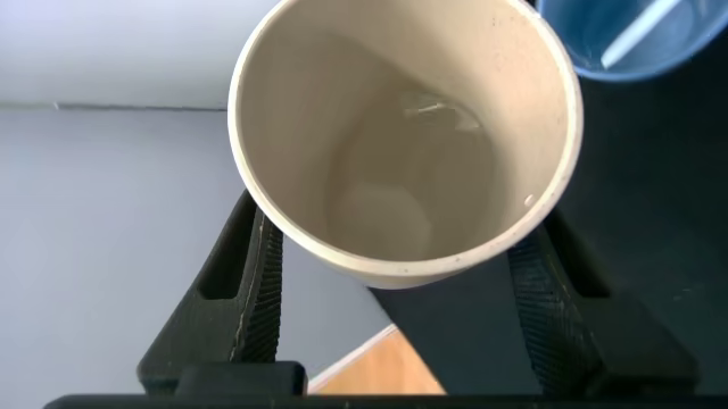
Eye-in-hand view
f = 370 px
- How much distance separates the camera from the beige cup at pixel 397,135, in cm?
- Around 15.0 cm.
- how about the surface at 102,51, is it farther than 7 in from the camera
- yes
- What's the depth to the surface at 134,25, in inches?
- Estimated at 15.8 in.
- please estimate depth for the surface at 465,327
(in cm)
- Approximately 36.3 cm.
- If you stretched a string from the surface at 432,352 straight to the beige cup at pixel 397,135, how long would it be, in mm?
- Approximately 312 mm.
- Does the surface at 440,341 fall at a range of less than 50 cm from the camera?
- yes
